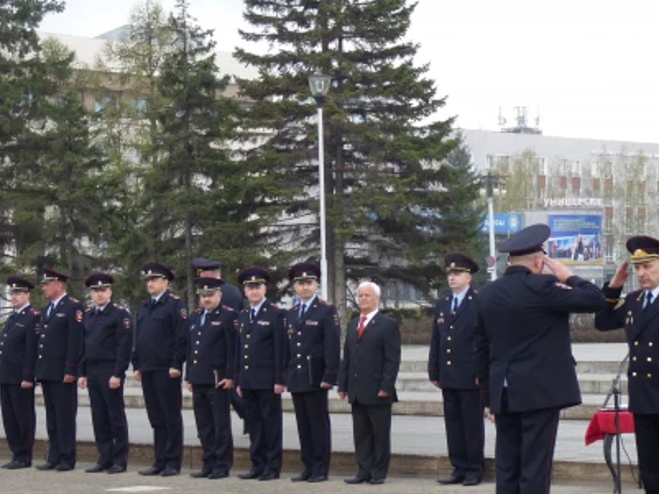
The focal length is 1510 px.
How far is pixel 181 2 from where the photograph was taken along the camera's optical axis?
2253 inches

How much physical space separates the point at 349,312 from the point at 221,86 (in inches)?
358

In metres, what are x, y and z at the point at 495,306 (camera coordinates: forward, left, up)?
(9.09, -1.00, -0.36)

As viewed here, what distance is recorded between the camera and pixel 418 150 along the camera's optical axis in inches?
1956

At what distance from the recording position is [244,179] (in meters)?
50.4

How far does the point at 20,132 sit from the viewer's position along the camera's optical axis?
51.8 m

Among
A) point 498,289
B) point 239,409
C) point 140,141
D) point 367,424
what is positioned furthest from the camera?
point 140,141

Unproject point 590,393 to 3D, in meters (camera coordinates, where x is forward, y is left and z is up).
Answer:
(24.90, -4.32, -2.42)

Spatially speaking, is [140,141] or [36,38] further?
[140,141]

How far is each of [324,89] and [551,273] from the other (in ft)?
98.1

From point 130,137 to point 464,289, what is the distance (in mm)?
57968

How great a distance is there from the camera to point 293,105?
165 ft

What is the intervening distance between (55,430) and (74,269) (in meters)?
39.9

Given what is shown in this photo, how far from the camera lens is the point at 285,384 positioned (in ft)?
48.3

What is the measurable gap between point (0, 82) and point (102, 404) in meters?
37.5

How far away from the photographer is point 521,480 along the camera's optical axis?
29.1 ft

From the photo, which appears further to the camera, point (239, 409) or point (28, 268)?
point (28, 268)

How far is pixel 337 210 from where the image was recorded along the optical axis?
164 ft

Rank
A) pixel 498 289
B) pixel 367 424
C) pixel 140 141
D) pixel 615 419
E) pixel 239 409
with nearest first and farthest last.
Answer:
pixel 498 289, pixel 615 419, pixel 367 424, pixel 239 409, pixel 140 141

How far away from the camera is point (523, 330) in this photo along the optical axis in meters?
9.05

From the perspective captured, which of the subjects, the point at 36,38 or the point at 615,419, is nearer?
the point at 615,419

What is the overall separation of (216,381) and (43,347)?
2.14m

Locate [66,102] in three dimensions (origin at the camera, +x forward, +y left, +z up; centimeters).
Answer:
(5393, 940, 517)
